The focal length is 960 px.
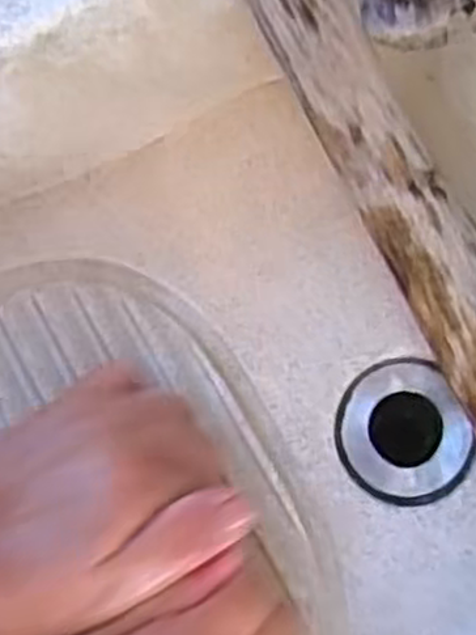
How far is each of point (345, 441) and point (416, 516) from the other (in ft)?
0.147

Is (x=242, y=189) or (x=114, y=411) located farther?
(x=242, y=189)

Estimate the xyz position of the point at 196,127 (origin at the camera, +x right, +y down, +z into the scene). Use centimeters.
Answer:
(-2.0, -9.2, 46.5)

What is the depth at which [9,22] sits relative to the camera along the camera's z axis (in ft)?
1.150

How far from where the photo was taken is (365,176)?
34.2cm

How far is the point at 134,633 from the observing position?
0.340m

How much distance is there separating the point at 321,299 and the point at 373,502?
0.308 ft

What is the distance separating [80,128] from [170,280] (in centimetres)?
8.1

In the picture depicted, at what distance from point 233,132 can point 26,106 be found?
0.111m

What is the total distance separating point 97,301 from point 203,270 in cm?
5.0

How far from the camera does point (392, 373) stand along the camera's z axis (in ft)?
1.443

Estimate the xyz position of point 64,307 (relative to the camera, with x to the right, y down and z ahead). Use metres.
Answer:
(-0.076, -0.006, 0.443)

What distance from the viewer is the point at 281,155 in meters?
0.459

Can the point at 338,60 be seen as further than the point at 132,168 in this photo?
No

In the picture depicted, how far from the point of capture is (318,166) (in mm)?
454

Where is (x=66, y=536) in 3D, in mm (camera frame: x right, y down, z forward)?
(-56, 72, 338)

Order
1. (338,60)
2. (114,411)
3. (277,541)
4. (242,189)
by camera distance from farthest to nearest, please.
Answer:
(242,189) → (277,541) → (114,411) → (338,60)

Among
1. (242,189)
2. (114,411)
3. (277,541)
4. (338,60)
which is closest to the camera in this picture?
(338,60)

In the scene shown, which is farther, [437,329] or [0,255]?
[0,255]

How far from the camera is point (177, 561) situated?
0.341 m

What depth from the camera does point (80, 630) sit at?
0.339 meters

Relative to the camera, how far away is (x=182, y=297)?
450 mm
